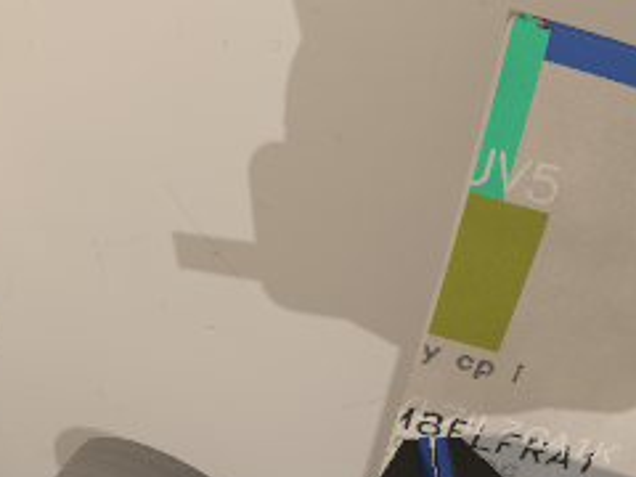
Give me the depth of pixel (133, 33).
127 mm.
Give me the depth of pixel (382, 155).
119 mm.
Give me the depth of pixel (629, 263).
89 mm.
Give me the depth of pixel (94, 226).
161 mm.
Give me the depth of pixel (253, 125).
127 mm.
Give me the depth of pixel (303, 136).
124 mm.
